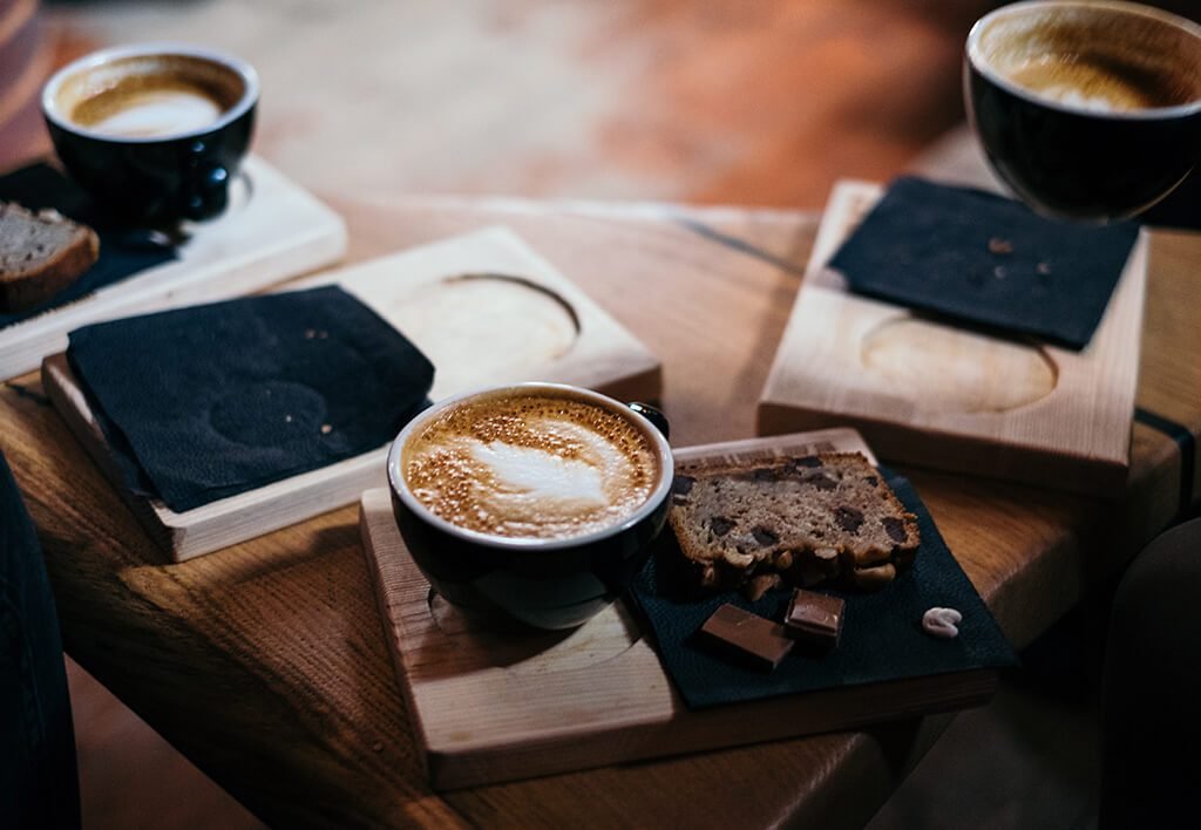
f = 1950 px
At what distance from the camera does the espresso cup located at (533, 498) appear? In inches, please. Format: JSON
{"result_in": 27.4}
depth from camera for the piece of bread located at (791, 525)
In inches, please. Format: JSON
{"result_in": 29.4}
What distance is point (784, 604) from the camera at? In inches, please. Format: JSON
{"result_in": 28.5}
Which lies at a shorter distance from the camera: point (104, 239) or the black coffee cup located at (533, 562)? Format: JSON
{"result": "black coffee cup located at (533, 562)"}
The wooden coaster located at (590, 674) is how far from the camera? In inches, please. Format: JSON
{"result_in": 27.4}
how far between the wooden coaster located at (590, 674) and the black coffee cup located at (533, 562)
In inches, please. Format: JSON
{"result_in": 2.2}
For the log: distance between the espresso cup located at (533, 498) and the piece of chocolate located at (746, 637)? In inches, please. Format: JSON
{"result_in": 3.6}
